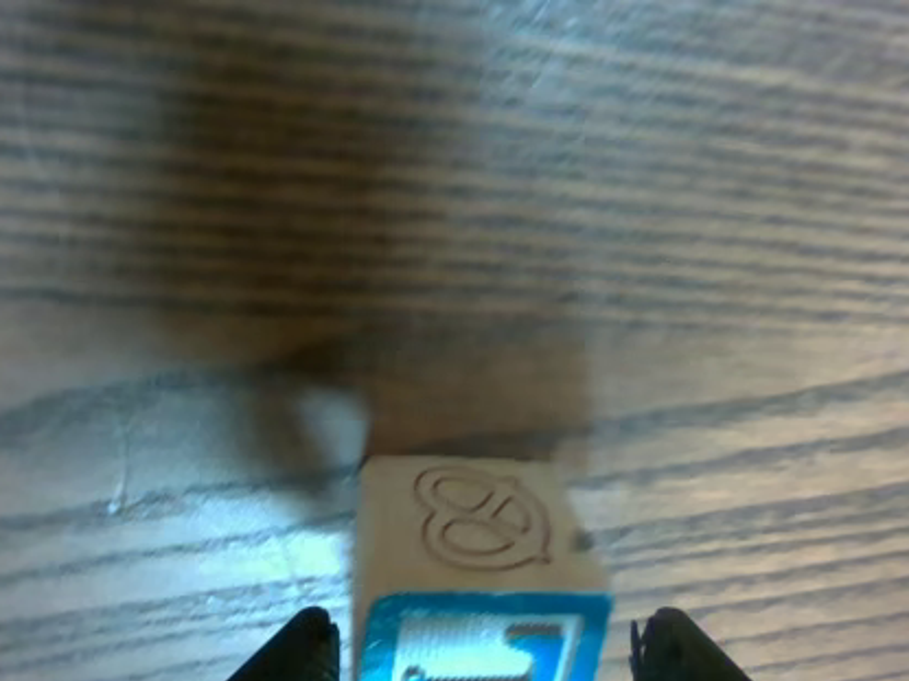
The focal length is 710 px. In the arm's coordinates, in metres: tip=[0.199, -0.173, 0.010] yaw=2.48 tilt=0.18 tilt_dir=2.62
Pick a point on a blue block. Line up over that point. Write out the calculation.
Blue block: pixel (476, 660)
Going straight down, the gripper lands at: (474, 647)
Gap right in the image: about -0.001 m
Gap up in the image: about 0.007 m
Image right, in the arm's axes = (cos(yaw), sin(yaw)) = (cos(2.48), sin(2.48)) = (-0.789, 0.614)
Image up, in the arm's axes = (-sin(yaw), cos(yaw)) = (-0.614, -0.789)
Move = gap right * image right + gap up * image up = -0.001 * (-0.789, 0.614) + 0.007 * (-0.614, -0.789) = (-0.004, -0.006) m
Target = tip + move = (0.199, -0.173) + (-0.004, -0.006) = (0.195, -0.179) m
Distance to move = sqrt((-0.004)^2 + (-0.006)^2) = 0.007 m
Lined up before moving (within 0.02 m)? 0.007 < 0.02, so yes
